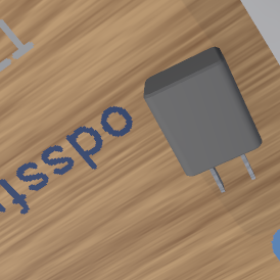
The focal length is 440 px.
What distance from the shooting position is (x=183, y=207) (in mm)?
188

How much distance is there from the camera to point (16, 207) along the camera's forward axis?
190mm

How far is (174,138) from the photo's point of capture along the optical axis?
0.150 metres

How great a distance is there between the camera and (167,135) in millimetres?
150

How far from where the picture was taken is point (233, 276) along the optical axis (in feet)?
0.666

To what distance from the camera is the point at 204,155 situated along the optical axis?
0.501 feet

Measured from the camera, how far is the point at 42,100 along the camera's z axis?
0.169 m

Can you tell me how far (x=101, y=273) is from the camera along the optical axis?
20.5cm
